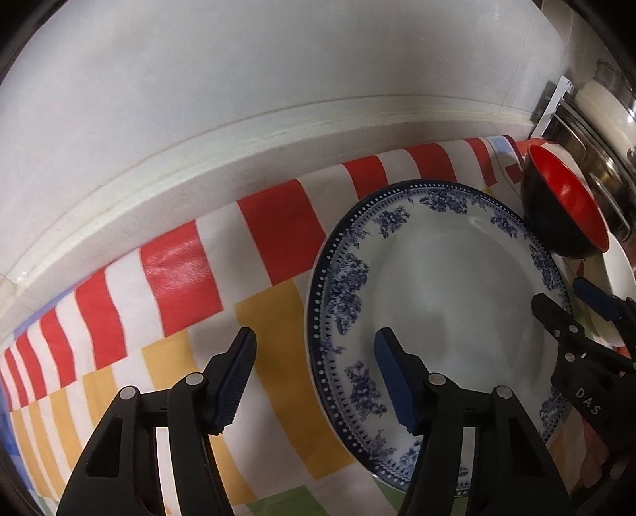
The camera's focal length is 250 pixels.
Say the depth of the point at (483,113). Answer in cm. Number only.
20.3
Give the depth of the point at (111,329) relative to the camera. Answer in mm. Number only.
128
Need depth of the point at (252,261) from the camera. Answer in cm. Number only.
15.3
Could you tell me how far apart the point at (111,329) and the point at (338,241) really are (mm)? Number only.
174
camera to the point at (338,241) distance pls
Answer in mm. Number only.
144
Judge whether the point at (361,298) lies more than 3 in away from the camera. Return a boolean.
True
